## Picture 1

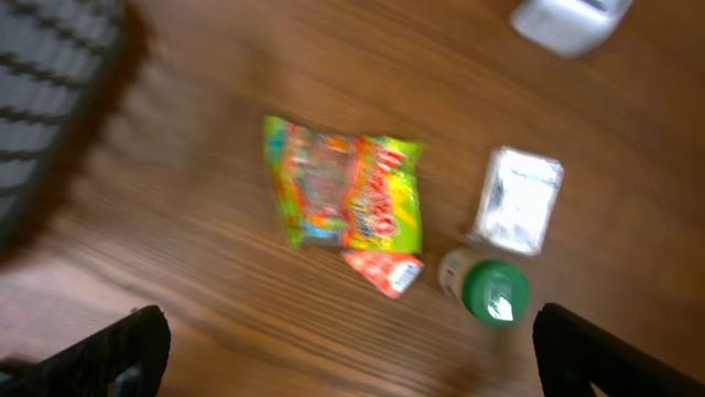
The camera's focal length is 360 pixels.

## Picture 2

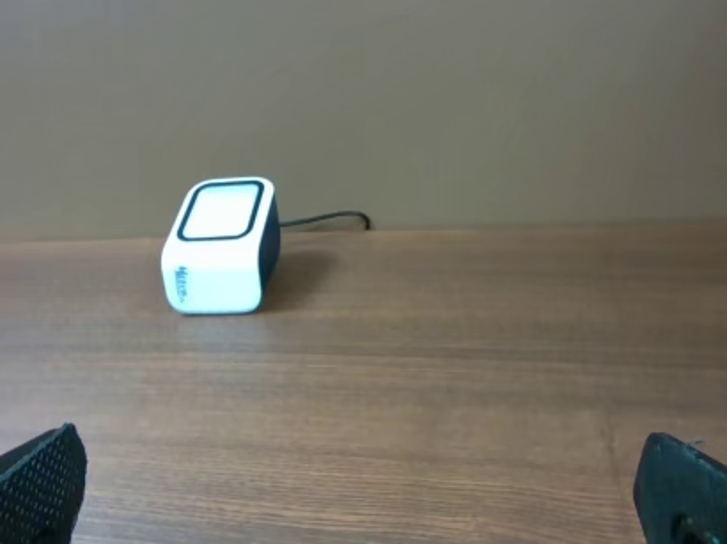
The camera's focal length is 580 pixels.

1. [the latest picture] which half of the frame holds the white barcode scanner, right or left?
left
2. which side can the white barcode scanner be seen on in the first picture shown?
right
